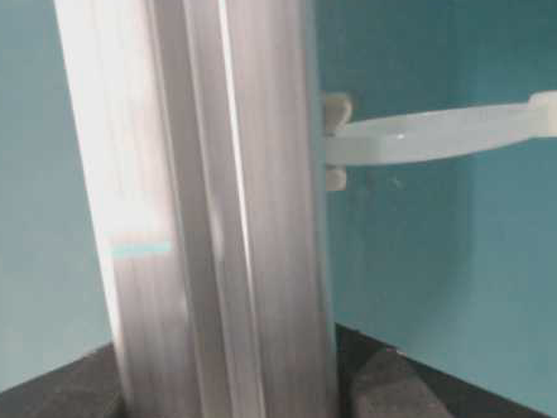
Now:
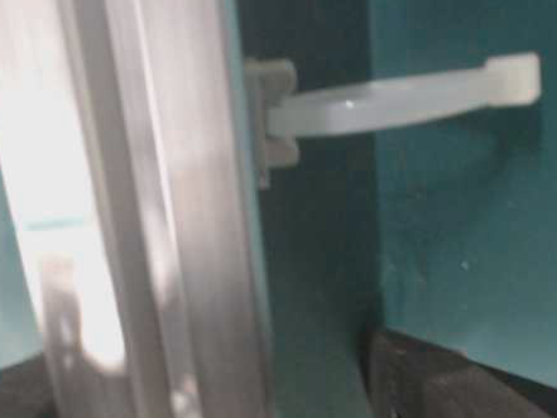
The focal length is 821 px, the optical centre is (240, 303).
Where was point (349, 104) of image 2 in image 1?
moved
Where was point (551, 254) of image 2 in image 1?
[460, 167]
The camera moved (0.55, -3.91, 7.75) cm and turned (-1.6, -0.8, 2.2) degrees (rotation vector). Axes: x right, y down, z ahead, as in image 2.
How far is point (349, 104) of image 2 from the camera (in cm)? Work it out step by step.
Match in image 1: it moved, so can't triangulate
Depth ≈ 13.2 cm
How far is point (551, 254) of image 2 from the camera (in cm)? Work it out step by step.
Match in image 1: (460, 167)
Lens distortion: small
With the camera's turn undone = (460, 167) rotated by (1.6, 0.8, -2.2) degrees = (468, 134)
Parallax in y = 134 − 254 = -120 px
Pixels from centre = 134 − 303 = -169 px
Depth = (focal length × move down − pixels from centre × move ahead) ÷ parallax = (821 × (-3.91) − (-169) × 7.75) ÷ (-120) = (-3210.11 − (-1309.75)) ÷ (-120) = -1900.36 ÷ (-120) = 15.8 cm
